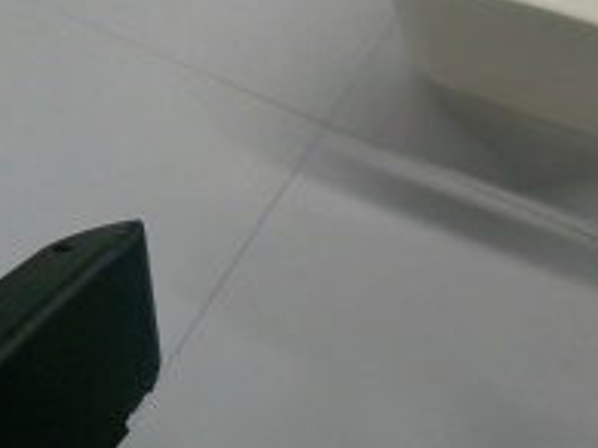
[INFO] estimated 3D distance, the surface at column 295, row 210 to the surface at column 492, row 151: 58 millimeters
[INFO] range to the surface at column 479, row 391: 159 millimeters
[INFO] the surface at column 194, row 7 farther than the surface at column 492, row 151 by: 50 millimeters
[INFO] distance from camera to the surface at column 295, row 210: 192 millimeters
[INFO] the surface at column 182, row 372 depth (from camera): 181 millimeters
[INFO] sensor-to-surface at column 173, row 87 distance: 221 millimeters
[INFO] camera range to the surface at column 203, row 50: 224 millimeters
